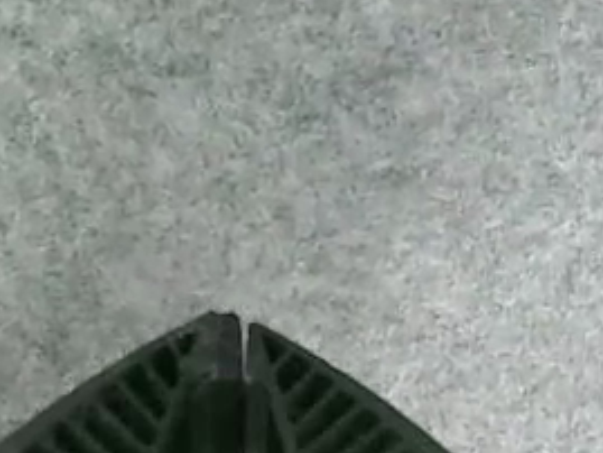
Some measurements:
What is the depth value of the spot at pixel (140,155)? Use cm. Estimated at 25.1 centimetres.
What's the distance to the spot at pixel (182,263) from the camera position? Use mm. Roughly 259 millimetres.
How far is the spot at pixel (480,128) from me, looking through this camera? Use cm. It's roughly 25.9 centimetres from the lens.
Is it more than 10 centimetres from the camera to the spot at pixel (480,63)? Yes
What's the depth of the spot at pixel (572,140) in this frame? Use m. Around 0.262 metres.
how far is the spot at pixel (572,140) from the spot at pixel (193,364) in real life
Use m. They're about 0.164 metres apart.
